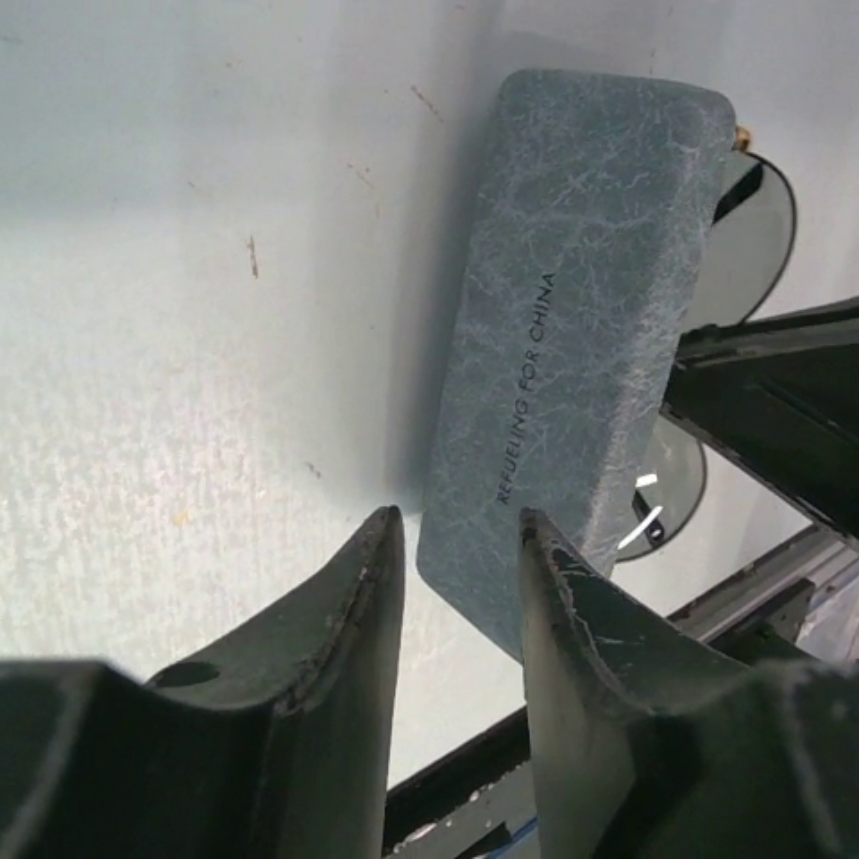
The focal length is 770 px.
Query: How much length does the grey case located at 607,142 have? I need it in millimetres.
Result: 157mm.
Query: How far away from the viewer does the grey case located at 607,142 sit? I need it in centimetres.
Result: 18.3cm.
